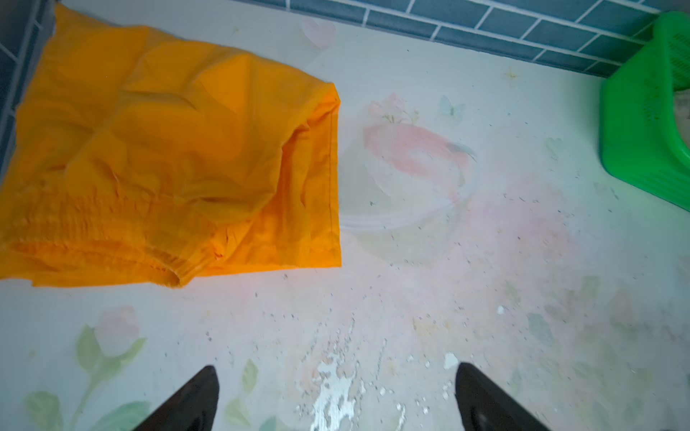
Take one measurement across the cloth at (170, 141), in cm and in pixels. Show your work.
True span ≈ 27.2 cm
Endpoints: (170, 35), (170, 286)
Apparent span = 286 − 35 = 251 px
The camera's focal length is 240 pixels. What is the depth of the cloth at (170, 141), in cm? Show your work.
Depth = focal length × true span / apparent span = 240 × 27.2 / 251 = 26.0 cm
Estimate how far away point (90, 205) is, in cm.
21.9
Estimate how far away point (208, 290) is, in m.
0.263
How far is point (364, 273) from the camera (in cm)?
30.5
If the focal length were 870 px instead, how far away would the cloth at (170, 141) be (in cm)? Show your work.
Depth = focal length × true span / apparent span = 870 × 27.2 / 251 = 94.3 cm
